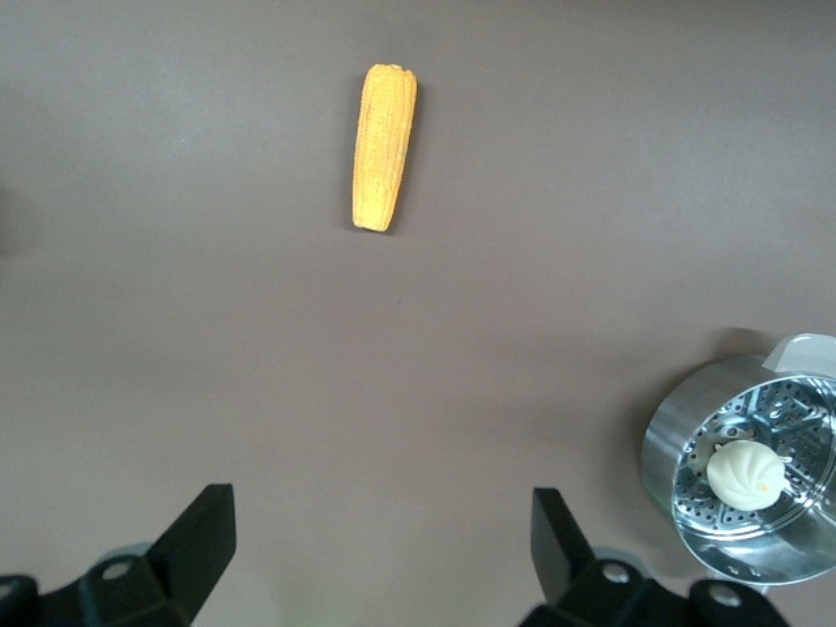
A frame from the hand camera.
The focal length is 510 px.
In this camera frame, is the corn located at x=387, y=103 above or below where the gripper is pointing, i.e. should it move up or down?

up

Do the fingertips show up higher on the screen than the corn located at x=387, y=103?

no

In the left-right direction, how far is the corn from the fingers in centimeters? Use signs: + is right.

-1.8

